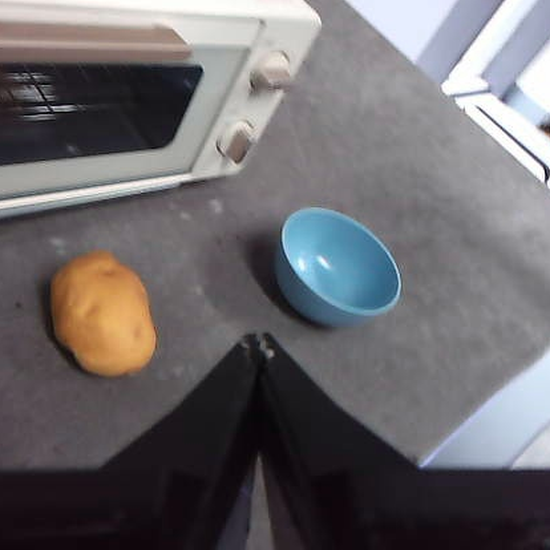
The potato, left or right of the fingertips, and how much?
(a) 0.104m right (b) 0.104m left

(b) 0.104m left

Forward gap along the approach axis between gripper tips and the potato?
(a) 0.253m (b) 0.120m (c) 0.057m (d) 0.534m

(a) 0.253m

